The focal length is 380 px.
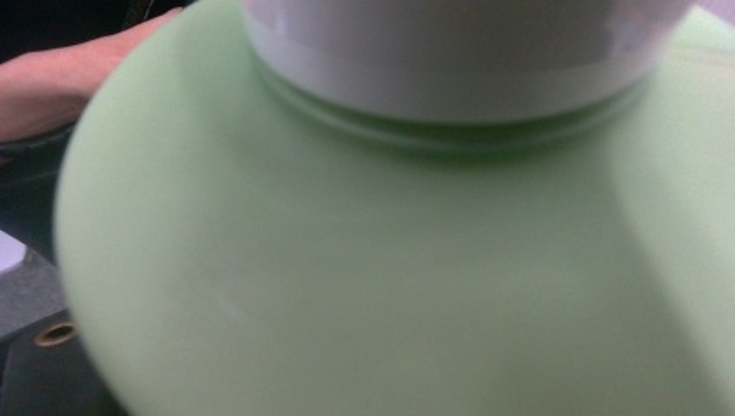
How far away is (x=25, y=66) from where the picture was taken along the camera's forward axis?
11.03 inches

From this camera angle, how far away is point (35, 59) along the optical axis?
28.3cm

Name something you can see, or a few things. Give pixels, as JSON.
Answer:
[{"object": "green bottle", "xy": [373, 286]}]

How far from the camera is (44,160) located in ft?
0.944

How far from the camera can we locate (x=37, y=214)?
31.7 cm
